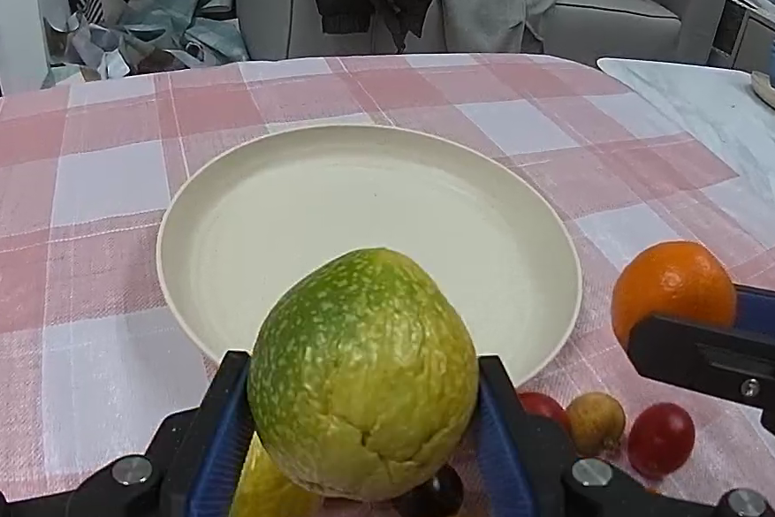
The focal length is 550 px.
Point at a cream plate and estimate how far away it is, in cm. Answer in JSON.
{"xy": [285, 203], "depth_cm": 29.0}
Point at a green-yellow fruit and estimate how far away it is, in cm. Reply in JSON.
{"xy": [364, 375], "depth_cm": 9.0}
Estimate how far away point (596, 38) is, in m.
1.217
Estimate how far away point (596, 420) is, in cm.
18.1
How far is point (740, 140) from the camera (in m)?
0.670
